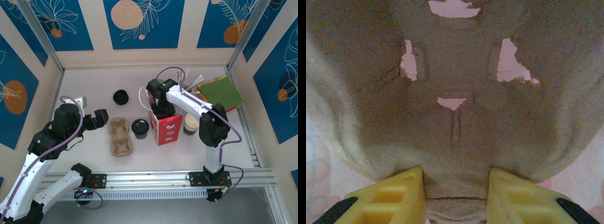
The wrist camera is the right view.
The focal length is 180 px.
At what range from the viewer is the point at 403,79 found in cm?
10.6

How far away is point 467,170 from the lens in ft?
0.278

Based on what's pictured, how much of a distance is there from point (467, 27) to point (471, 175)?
78 millimetres

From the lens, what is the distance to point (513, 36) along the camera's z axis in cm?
10.0

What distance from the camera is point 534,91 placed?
0.296ft

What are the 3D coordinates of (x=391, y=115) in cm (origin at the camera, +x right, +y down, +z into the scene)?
(-3.2, 0.2, 9.4)

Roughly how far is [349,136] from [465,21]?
0.268 feet

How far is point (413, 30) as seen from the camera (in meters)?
0.101

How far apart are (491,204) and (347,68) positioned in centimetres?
7.8

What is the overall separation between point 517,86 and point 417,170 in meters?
0.070

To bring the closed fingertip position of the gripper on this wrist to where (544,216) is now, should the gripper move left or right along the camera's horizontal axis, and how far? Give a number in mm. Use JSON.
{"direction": "right", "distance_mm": 28}

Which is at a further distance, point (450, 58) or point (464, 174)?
point (450, 58)

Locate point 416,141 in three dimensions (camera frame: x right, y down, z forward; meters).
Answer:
(-0.019, 0.014, 0.090)

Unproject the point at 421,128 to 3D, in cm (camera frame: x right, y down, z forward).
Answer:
(-1.7, 0.9, 9.5)

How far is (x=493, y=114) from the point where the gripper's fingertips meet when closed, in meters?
0.039

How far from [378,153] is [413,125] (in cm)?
2.1

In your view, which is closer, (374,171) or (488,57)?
(374,171)

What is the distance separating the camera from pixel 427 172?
0.084m

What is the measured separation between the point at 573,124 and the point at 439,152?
0.060m

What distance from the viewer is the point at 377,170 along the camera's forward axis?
0.268 ft

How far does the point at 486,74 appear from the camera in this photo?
11.1 centimetres

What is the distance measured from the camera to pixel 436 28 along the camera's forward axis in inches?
4.00

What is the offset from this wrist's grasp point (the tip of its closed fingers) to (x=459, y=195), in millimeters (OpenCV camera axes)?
(1, 5, -8)

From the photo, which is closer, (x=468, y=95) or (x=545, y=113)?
(x=545, y=113)
